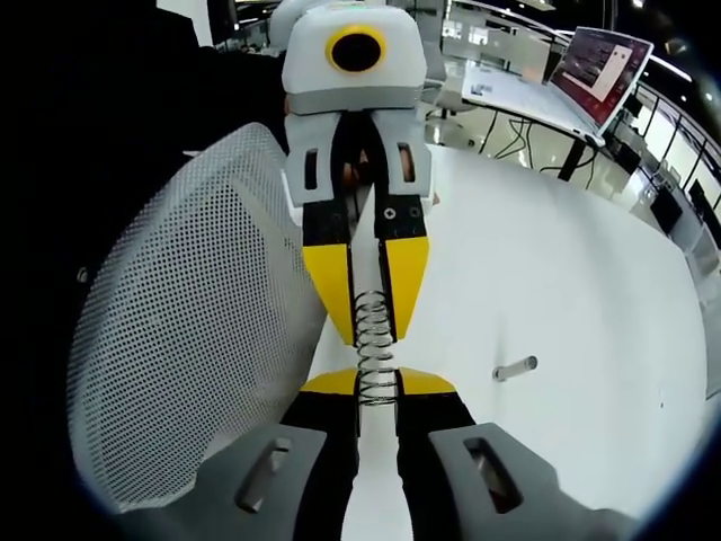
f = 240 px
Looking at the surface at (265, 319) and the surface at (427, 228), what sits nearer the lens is the surface at (265, 319).
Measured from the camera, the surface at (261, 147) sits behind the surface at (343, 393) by 8.8 centimeters.
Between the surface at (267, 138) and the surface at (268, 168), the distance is 2.8 centimeters.
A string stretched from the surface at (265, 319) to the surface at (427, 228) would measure 21.8 centimeters.
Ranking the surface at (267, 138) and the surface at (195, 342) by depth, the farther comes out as the surface at (267, 138).
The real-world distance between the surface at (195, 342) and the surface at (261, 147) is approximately 16.6 centimeters.
